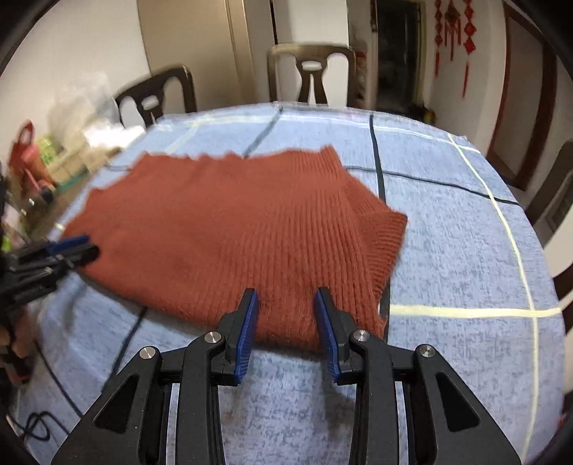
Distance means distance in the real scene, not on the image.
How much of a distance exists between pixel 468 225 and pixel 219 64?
3.650 ft

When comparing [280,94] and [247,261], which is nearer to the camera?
[247,261]

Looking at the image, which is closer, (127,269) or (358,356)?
(358,356)

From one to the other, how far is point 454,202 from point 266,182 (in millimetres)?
199

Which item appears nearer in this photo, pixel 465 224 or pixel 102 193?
pixel 465 224

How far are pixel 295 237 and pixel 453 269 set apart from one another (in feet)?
0.413

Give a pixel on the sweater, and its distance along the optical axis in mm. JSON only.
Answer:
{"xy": [229, 233], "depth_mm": 155}

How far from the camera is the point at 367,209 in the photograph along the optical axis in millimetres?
165

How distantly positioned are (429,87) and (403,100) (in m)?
0.647

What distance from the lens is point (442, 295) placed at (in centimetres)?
12.1

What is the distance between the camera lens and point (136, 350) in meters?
0.115

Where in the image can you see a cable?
(36, 426)

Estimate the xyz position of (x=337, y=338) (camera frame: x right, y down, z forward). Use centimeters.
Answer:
(2.0, 3.7, 7.6)

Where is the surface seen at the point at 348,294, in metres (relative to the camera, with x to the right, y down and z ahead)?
(0.036, 0.030, 0.117)

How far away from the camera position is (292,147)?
0.268 metres

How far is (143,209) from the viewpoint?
7.44 inches

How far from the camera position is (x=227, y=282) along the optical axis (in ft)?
0.433

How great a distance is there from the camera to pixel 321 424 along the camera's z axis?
8.4cm

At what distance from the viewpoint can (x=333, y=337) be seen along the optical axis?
0.256 ft
